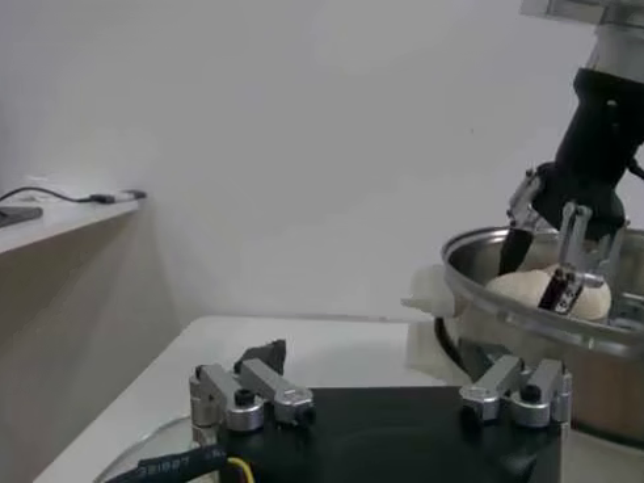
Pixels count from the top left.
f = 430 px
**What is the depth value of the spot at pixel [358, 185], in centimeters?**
That's 70 cm.

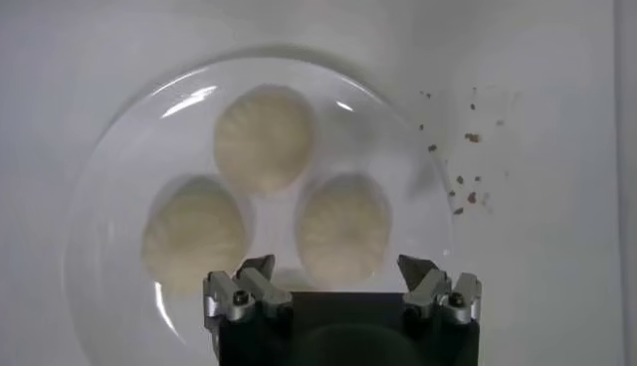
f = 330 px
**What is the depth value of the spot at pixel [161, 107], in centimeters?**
That's 26 cm.

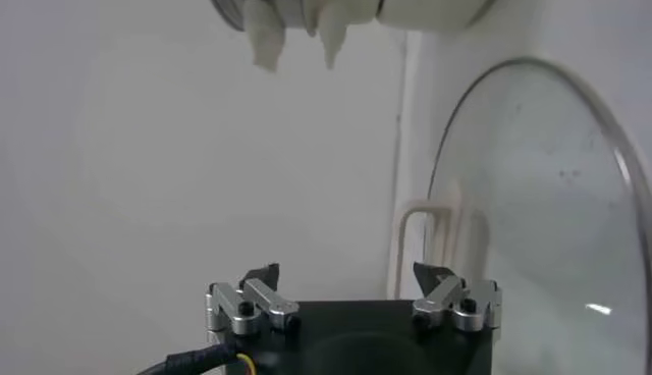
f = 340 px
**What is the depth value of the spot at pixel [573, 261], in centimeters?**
That's 17 cm.

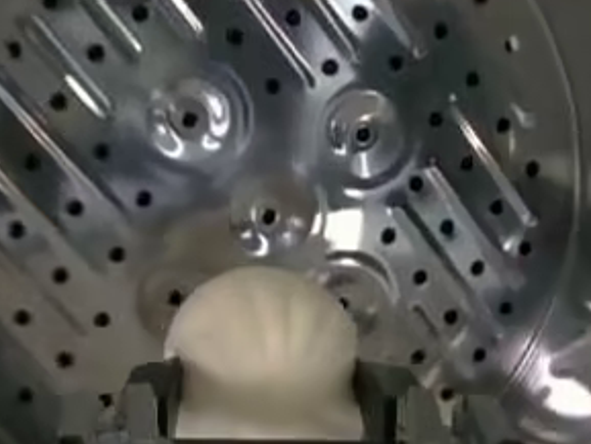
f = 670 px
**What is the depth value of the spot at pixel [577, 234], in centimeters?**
That's 31 cm.

